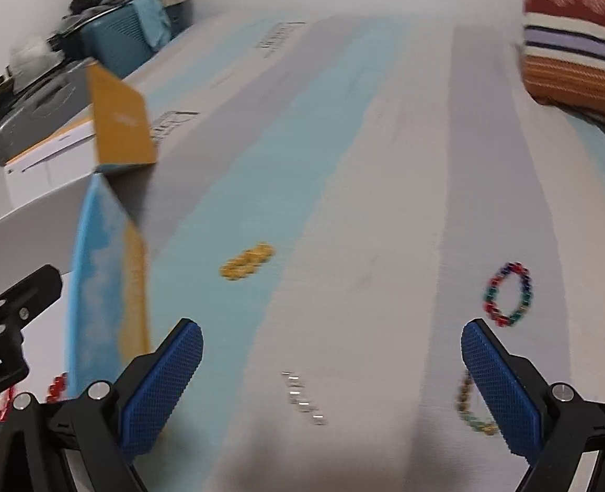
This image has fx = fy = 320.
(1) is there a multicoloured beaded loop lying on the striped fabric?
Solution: yes, there's one on the right side, lying on a grey stripe.
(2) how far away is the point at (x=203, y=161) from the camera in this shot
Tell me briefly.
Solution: Maybe 0.470 m.
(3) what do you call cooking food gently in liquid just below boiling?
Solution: simmering
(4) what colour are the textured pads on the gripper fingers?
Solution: the pads are dark blue.
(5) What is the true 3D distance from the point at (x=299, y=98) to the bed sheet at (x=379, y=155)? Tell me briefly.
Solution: I get 0.243 m.
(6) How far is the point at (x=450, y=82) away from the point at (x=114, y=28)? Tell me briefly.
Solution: Looks like 1.105 m.
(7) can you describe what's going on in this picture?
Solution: a black two-fingered gripper is reaching over a striped cloth with a few small pieces of jewellery-like items spread out on it. there's an open box on the left with something red and beaded inside, and a patterned striped fabric item sits in the top right corner.
